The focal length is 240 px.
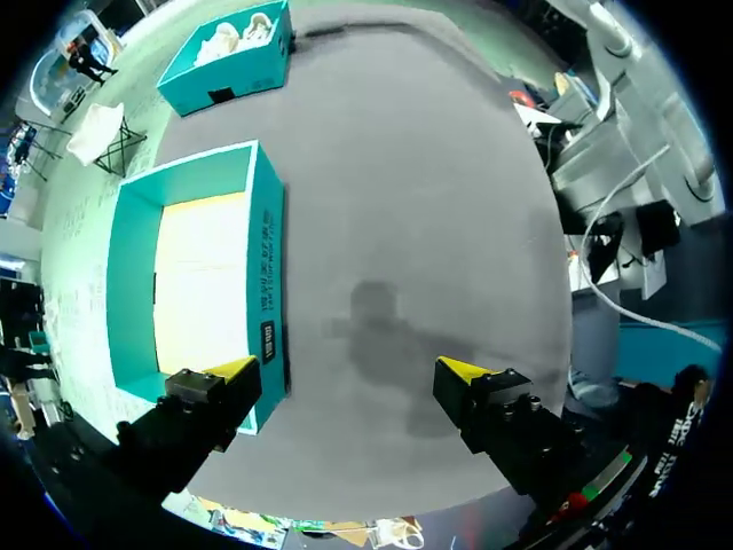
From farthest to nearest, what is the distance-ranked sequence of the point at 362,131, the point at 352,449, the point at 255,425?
the point at 362,131, the point at 352,449, the point at 255,425

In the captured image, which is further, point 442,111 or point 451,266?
point 442,111

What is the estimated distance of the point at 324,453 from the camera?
1.168ft

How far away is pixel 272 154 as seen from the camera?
41.0cm

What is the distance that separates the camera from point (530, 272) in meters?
0.402

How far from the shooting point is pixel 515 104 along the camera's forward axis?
710 mm

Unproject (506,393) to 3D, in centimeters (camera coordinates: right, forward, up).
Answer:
(5.2, 6.5, -4.2)

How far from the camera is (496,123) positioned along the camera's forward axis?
1.445 ft

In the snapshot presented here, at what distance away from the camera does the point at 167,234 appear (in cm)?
37.8

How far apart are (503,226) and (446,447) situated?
451mm

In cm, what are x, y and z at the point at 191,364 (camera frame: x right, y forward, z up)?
(-31.4, 35.5, -17.1)

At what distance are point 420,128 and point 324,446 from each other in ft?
2.125

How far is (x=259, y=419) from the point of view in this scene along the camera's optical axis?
0.773 feet

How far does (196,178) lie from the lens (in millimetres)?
311

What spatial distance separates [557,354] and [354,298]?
47.6 centimetres

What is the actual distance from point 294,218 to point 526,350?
51.2 cm

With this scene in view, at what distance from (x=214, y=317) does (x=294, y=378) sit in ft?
0.575

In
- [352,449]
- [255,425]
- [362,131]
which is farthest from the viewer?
[362,131]

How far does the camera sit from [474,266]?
400mm

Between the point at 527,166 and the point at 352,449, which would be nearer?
the point at 352,449

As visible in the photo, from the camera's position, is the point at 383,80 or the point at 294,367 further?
the point at 383,80

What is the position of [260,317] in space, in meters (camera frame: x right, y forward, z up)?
(-0.122, 0.283, -0.055)

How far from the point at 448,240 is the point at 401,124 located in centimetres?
26.0
